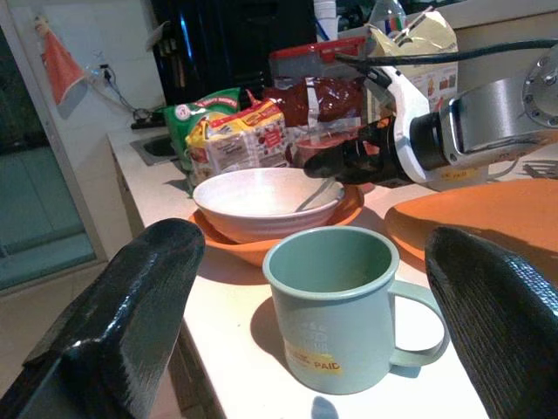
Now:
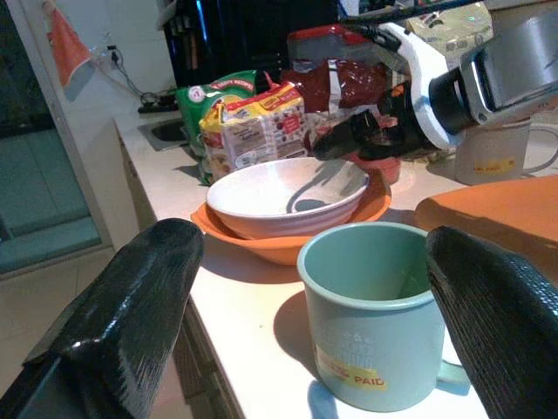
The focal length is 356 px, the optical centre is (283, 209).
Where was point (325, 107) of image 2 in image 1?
[305, 122]
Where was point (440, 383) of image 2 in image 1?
[394, 368]
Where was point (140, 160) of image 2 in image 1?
[133, 175]
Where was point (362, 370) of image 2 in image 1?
[320, 356]
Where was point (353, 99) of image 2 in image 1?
[331, 114]
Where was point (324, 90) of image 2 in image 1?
[303, 105]
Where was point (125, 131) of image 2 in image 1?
[118, 147]
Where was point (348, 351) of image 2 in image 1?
[308, 339]
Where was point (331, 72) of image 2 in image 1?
[309, 89]
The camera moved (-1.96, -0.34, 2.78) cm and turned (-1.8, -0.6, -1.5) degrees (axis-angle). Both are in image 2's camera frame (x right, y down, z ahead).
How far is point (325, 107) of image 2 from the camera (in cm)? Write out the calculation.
Same point in image 1: (305, 122)
Lens distortion: small
Corrected for the turn = (305, 122) rotated by (1.8, 0.6, 1.5) degrees = (311, 111)
Shift in x = 311 - 325 = -14 px
Pixels from centre = 311 - 283 = 28 px
Depth = (focal length * move right - pixels from centre * move ahead) / shift = (356 * (-1.96) - 28 * 2.78) / (-14) = (-697.76 - 77.84) / (-14) = -775.6 / (-14) = 55.4 cm
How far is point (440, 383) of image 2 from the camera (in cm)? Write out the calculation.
Same point in image 1: (394, 368)
Lens distortion: small
Corrected for the turn = (394, 368) rotated by (1.8, 0.6, 1.5) degrees = (393, 358)
Shift in x = 393 - 440 = -47 px
Pixels from centre = 393 - 283 = 110 px
Depth = (focal length * move right - pixels from centre * move ahead) / shift = (356 * (-1.96) - 110 * 2.78) / (-47) = (-697.76 - 305.8) / (-47) = -1003.56 / (-47) = 21.4 cm
